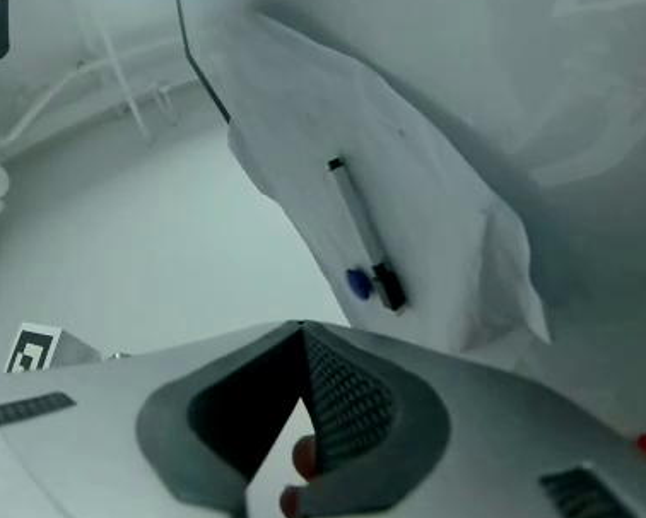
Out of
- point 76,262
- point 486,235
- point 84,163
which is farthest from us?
point 84,163

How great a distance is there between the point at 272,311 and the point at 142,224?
102.6cm

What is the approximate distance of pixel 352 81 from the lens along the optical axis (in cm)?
10.3

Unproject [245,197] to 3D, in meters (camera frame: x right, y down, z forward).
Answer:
(-0.533, -0.410, 1.685)

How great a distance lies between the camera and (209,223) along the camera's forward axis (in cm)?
157.9

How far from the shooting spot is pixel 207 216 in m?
1.591

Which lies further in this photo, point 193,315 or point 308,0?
point 193,315

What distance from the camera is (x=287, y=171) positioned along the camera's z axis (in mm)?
227

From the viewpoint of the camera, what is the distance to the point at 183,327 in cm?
137.2

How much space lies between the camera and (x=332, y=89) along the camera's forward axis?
0.385 ft

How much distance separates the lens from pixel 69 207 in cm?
136.6

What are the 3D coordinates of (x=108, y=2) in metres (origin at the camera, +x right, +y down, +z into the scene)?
(-1.508, -1.699, 0.863)

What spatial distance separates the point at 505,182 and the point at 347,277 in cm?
16.1

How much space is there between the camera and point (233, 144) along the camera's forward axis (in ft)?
0.901

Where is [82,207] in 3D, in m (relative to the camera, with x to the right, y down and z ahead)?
(-1.719, -0.271, 1.397)

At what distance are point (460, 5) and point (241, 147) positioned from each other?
268 millimetres

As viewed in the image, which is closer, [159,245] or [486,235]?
[486,235]

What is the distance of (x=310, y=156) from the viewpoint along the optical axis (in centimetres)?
18.0

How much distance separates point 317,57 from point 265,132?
11.8 centimetres

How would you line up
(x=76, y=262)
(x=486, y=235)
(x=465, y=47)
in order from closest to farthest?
(x=465, y=47) < (x=486, y=235) < (x=76, y=262)

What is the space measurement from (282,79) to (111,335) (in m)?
1.733

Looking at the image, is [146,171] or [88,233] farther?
[146,171]

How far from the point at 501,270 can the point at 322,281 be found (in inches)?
60.36
